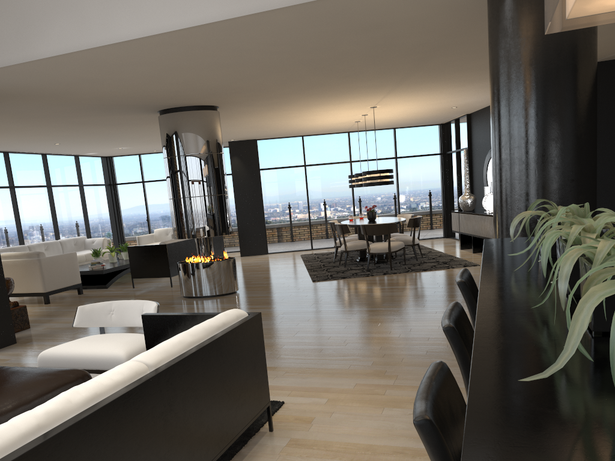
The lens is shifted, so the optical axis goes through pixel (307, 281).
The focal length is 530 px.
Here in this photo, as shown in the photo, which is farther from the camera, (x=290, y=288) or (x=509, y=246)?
(x=290, y=288)

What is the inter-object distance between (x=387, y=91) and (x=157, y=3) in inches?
167

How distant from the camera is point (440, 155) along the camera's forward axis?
12.8m

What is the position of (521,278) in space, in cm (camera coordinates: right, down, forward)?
(73, -1, 180)

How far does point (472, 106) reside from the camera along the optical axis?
10034 millimetres

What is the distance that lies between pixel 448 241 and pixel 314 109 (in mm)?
5248

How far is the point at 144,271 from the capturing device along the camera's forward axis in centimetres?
925

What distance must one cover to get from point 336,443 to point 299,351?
1.84 metres

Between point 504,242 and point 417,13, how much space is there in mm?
2376

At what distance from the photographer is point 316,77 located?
6.23m

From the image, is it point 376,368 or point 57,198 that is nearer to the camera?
point 376,368

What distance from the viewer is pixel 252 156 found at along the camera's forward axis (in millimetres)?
12494

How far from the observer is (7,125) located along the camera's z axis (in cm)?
770

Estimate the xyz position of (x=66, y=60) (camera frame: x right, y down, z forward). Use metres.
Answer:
(-2.12, -1.94, 4.65)

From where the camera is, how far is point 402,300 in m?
6.55

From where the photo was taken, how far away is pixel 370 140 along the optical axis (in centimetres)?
1267

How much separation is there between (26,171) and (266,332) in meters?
8.38

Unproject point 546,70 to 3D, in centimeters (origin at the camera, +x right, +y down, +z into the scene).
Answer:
(163, -144, 361)

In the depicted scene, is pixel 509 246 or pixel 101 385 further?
pixel 509 246

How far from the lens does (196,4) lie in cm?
400

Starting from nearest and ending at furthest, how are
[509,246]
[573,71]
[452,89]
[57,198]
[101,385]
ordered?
1. [101,385]
2. [509,246]
3. [573,71]
4. [452,89]
5. [57,198]

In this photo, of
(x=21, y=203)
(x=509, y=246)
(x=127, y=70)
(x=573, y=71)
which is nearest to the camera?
(x=509, y=246)

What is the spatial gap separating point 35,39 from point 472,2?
142 inches
